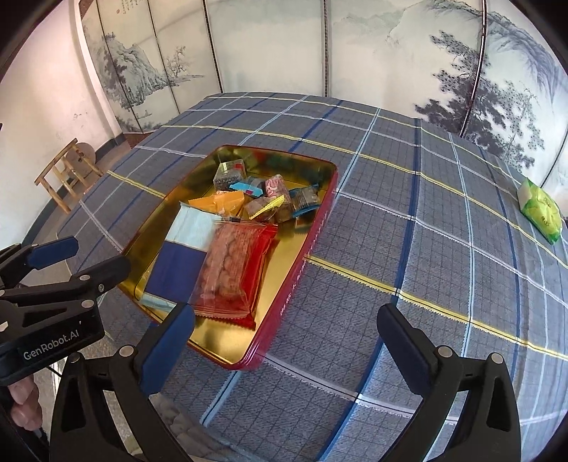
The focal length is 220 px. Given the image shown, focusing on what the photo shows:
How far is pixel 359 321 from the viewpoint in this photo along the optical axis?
0.19 m

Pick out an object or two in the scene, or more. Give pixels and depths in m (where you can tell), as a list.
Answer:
- green pack [539,210]
- wooden stool [67,173]
- red see-through packet [232,273]
- orange pack [220,202]: 0.241 m

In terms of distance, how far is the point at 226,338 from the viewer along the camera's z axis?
0.18 meters

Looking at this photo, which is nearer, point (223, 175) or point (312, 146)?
point (223, 175)

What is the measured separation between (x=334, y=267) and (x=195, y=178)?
20.9 centimetres

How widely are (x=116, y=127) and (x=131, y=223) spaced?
9.955 feet

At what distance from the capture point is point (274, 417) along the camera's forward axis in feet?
0.46

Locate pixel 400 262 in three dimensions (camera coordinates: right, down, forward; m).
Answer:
(0.127, 0.024, 0.216)

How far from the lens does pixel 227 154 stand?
295 mm

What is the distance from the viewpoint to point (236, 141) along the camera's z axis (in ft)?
1.27

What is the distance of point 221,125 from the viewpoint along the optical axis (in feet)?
1.46

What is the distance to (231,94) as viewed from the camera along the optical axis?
0.61 meters

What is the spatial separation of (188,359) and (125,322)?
99mm

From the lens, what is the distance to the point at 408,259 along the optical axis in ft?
0.71

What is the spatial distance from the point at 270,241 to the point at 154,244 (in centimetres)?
14.3

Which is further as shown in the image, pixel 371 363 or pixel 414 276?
pixel 414 276

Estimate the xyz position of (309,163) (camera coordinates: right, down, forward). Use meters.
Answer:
(0.031, -0.096, 0.257)

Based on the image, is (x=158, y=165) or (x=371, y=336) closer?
(x=371, y=336)
